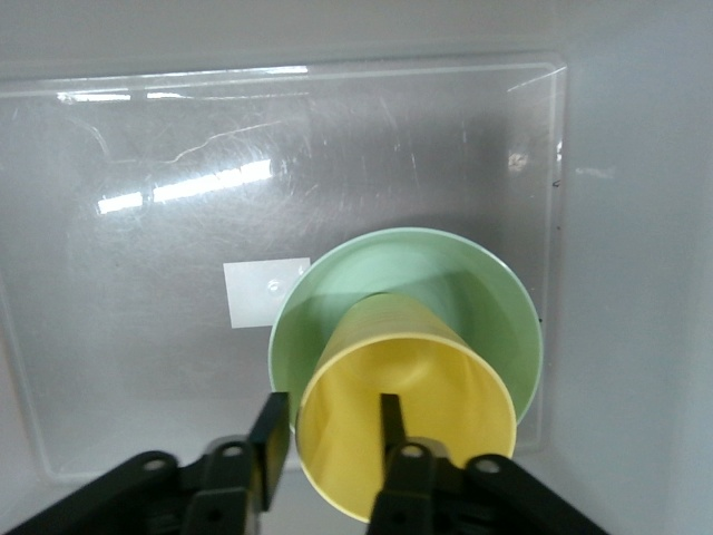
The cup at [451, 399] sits 0.205m from the camera.
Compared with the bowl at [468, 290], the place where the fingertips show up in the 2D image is lower.
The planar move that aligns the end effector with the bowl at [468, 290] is 0.068m to the right and 0.047m up.
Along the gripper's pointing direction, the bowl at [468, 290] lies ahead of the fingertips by 0.069m.
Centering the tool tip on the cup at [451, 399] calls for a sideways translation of 0.054m to the right.
